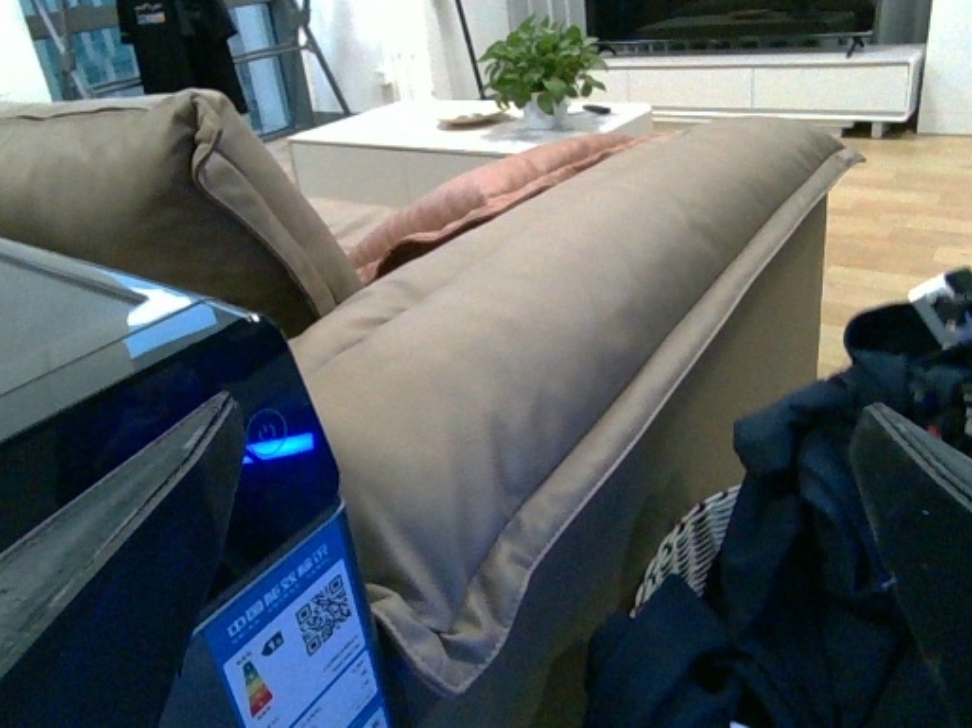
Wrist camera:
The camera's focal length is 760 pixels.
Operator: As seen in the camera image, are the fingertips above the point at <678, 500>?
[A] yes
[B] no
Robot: [A]
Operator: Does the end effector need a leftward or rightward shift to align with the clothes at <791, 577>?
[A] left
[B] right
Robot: [B]
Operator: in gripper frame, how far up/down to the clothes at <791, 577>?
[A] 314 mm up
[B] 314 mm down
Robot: [B]
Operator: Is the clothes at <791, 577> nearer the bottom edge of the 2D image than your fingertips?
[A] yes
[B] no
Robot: [A]
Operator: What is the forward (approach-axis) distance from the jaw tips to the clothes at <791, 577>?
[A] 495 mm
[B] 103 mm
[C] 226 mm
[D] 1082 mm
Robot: [C]
